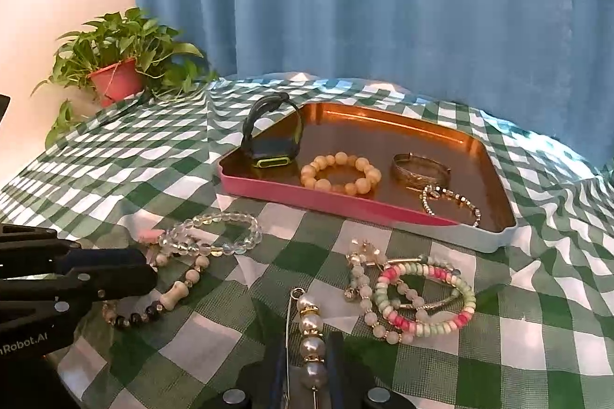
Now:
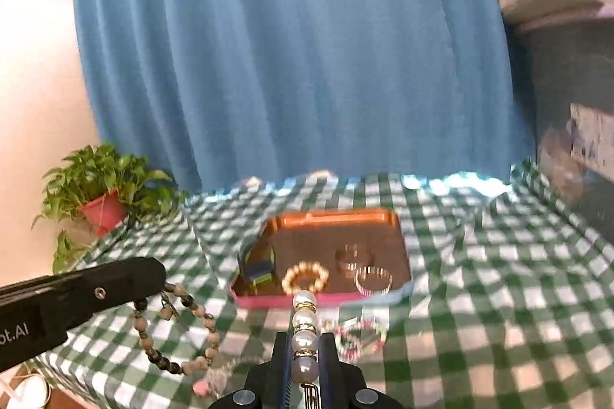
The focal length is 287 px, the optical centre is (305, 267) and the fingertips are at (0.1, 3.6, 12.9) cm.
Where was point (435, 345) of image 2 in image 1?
[543, 349]
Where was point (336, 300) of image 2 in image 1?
[387, 217]
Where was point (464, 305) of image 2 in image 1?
[578, 295]
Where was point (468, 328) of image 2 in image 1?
[585, 333]
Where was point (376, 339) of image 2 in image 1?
[453, 307]
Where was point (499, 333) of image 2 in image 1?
out of view
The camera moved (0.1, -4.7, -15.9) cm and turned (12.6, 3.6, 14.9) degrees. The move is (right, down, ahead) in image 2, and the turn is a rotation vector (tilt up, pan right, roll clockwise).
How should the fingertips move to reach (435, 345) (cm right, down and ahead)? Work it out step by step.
Same point in image 1: (543, 349)
Lens distortion: too large to triangulate
Estimated depth ≈ 27.3 cm
Right of the camera ≈ 13.8 cm
Down from the camera ≈ 8.3 cm
From the fingertips = (right, down, depth) - fingertips = (13.8, 8.3, 27.3) - (0.1, 3.6, 12.9) = (13.7, 4.7, 14.4) cm
Between the fingers? no
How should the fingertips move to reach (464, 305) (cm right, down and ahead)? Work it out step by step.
Same point in image 1: (578, 295)
Lens distortion: too large to triangulate
Estimated depth ≈ 30.6 cm
Right of the camera ≈ 19.3 cm
Down from the camera ≈ 4.6 cm
From the fingertips = (right, down, depth) - fingertips = (19.3, 4.6, 30.6) - (0.1, 3.6, 12.9) = (19.2, 1.0, 17.7) cm
Between the fingers? no
